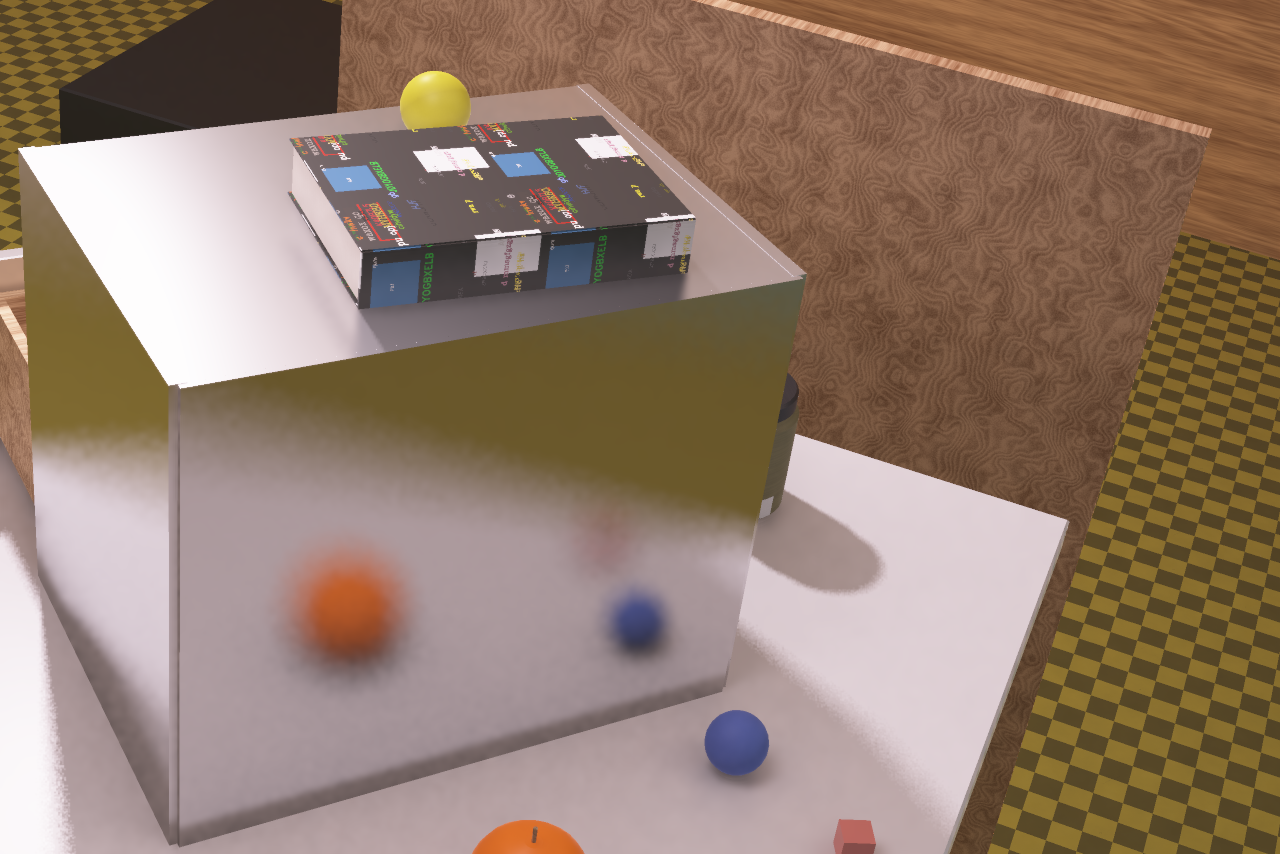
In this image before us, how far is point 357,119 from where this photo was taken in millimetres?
1238

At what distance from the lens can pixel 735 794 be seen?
4.037ft

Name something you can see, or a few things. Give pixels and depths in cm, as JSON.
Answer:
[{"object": "book", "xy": [486, 209], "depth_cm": 108.7}]

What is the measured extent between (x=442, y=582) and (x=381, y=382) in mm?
150

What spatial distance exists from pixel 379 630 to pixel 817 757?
0.31 meters

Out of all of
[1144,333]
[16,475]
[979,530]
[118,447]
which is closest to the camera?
[118,447]

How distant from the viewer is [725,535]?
122.7cm

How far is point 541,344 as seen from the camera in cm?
106.8

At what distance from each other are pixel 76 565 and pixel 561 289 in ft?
1.17

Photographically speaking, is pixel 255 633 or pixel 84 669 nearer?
pixel 255 633

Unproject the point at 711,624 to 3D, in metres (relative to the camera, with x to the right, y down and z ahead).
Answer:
(0.045, 0.124, 1.266)

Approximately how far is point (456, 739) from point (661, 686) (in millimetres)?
144

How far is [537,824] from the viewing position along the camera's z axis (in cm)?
110.2

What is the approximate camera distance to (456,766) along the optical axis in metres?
1.22

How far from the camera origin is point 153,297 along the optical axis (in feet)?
3.39

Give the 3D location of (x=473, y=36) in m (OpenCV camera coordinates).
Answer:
(-0.146, -0.342, 1.765)

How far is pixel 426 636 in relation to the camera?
1.15 metres

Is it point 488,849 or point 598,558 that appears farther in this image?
point 598,558
